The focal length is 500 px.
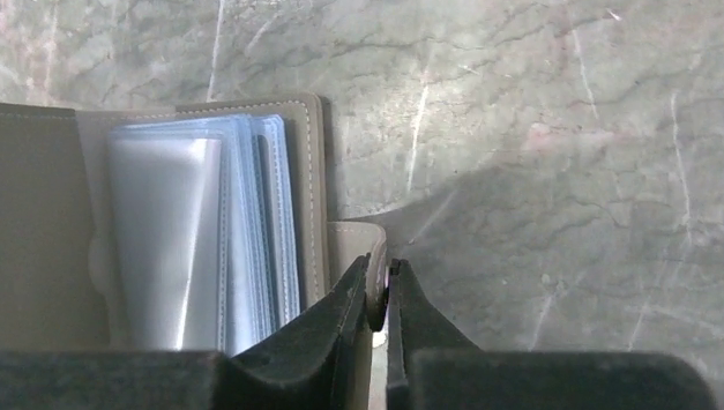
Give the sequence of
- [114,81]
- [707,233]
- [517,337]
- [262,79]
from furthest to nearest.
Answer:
[114,81], [262,79], [517,337], [707,233]

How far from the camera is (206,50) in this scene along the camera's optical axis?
175 millimetres

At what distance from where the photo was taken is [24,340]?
0.146 meters

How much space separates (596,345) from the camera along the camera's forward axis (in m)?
0.134

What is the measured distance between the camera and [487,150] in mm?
140

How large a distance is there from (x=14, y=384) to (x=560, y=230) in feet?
0.417

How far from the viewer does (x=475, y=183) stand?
0.143m

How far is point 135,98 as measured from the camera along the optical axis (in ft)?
0.624

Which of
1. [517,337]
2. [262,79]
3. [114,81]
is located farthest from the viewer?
[114,81]

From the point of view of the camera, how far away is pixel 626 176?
126mm

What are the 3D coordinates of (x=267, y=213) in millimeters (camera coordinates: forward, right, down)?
(164, -30, 3)

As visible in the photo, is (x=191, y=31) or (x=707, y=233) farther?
(x=191, y=31)

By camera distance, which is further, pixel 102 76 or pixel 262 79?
pixel 102 76

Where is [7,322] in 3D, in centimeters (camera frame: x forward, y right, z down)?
(14.2, -9.5, 3.2)

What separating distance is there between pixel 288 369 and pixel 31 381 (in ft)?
0.132

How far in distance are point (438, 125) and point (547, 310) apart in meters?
0.062

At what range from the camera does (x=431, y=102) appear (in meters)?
0.145

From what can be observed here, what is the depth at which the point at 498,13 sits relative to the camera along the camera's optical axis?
0.440ft

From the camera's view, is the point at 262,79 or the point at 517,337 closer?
the point at 517,337

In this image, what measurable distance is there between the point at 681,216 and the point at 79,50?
0.214m

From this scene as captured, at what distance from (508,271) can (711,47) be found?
0.077 metres

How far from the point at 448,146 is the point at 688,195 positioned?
0.064 m

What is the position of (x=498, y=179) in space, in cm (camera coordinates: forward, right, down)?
(14.0, 3.9, -0.7)
